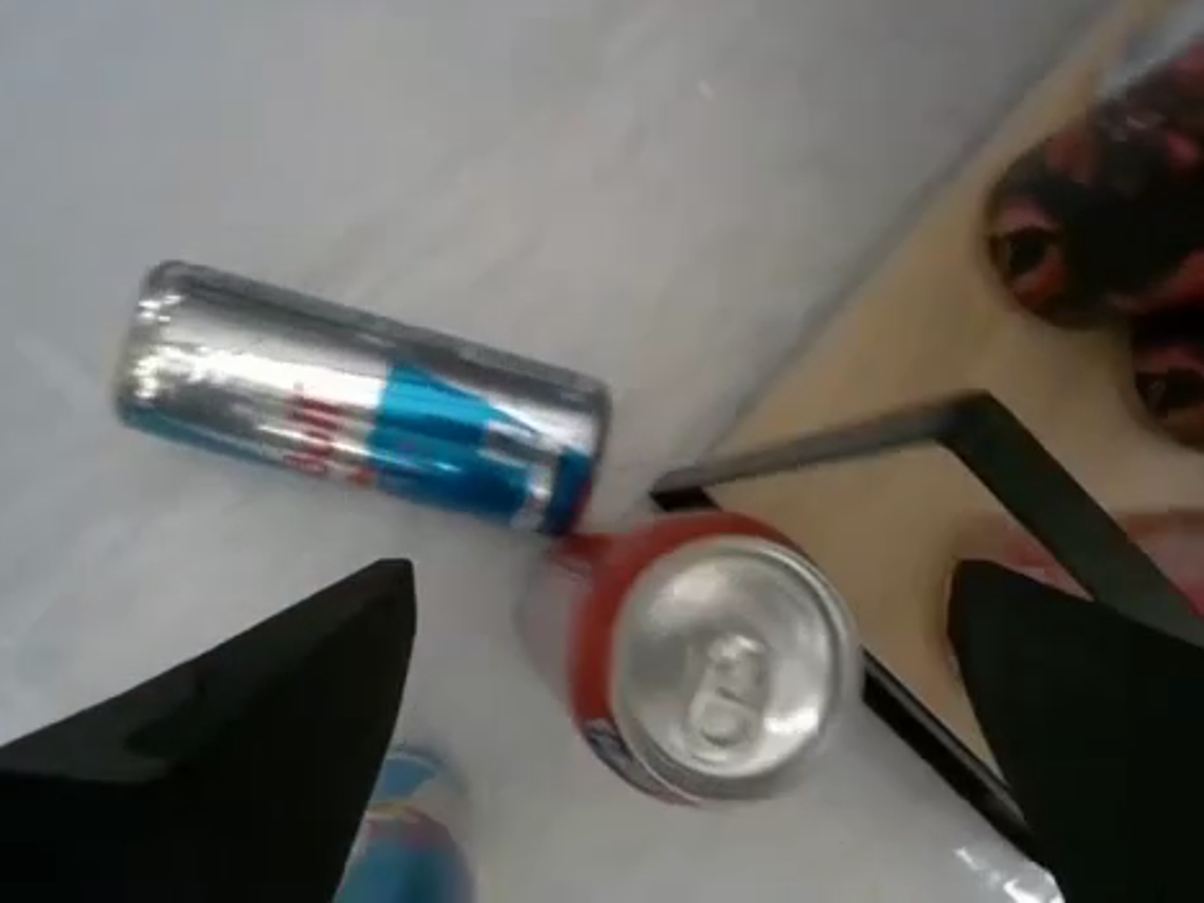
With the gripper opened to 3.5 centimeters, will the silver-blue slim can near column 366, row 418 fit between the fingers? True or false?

False

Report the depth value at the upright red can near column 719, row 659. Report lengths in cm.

18.1 centimeters

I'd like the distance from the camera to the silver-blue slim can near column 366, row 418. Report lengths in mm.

235 millimeters

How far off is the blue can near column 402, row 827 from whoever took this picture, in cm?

20.9 centimeters

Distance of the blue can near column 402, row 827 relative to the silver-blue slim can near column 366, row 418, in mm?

108 millimeters

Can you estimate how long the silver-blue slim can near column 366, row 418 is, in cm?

13.8 centimeters

